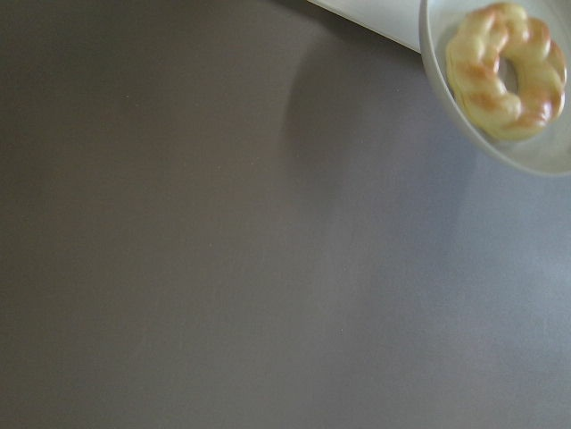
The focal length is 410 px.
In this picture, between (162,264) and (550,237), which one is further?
(550,237)

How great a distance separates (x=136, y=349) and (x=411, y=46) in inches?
13.70

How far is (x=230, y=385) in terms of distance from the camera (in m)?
0.327

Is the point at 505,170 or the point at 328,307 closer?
the point at 328,307

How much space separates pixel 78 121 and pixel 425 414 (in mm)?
390

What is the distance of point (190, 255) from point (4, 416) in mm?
160

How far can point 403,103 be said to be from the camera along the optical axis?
15.04 inches

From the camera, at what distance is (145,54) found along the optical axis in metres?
0.300

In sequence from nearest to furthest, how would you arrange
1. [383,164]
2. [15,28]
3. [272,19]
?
[15,28] < [272,19] < [383,164]

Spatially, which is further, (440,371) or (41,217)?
(440,371)

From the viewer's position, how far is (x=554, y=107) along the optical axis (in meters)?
0.320

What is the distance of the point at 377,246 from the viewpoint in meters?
0.374

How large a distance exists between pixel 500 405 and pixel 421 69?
350 mm

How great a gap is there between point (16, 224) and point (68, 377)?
0.110 metres

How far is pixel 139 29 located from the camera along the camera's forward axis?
0.978 ft

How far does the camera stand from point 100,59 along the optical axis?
0.289 metres

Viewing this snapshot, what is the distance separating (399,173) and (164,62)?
22.1 cm

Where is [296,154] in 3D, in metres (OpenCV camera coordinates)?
(0.009, -0.052, 0.344)

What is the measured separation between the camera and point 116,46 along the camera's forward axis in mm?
293

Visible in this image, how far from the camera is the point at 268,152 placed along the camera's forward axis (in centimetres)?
33.5

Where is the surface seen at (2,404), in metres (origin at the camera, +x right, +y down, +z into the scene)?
(-0.187, 0.123, 0.271)

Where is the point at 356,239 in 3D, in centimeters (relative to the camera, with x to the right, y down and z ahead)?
(6.2, 1.9, 36.6)

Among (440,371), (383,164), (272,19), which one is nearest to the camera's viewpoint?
(272,19)
